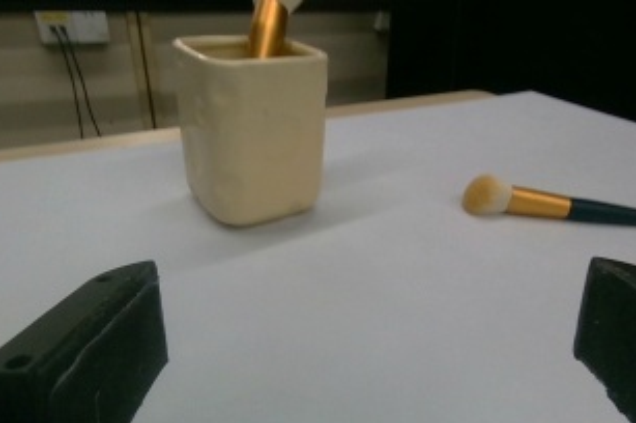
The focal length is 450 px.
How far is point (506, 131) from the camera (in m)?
0.523
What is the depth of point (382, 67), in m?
1.919
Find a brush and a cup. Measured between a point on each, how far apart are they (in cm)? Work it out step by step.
Brush: pixel (494, 198), depth: about 33.6 cm
Cup: pixel (249, 98), depth: about 25.7 cm
Gap in the image plane: about 17.6 cm
Depth gap = 33.6 - 25.7 = 7.9 cm
Total distance = sqrt(gap in the image plane^2 + depth gap^2) = sqrt(17.6^2 + 7.9^2) = 19.3 cm
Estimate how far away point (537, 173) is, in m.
0.425
